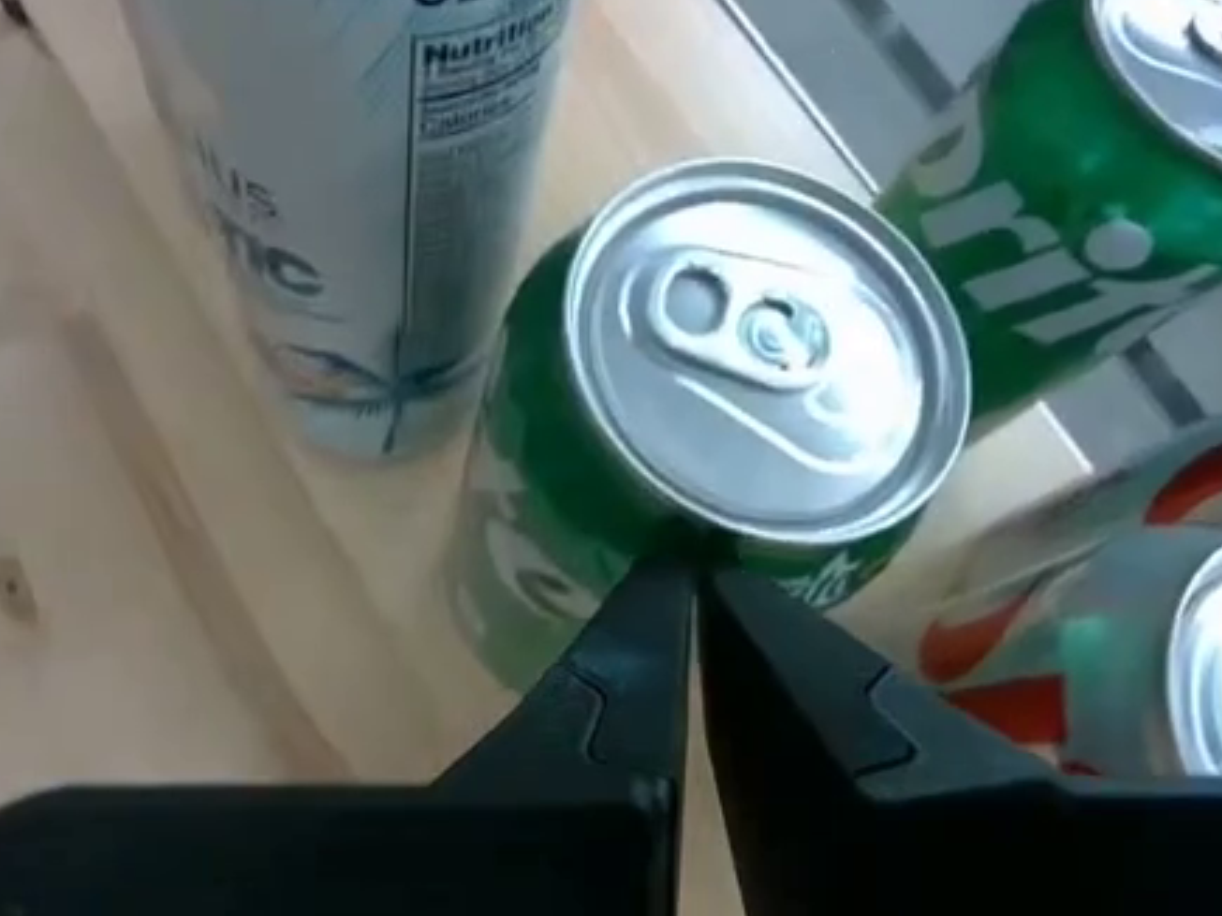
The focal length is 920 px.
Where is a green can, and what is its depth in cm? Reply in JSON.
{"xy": [1144, 139], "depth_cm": 15.2}
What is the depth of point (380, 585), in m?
0.214
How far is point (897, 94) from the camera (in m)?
1.573
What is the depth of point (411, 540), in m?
0.218
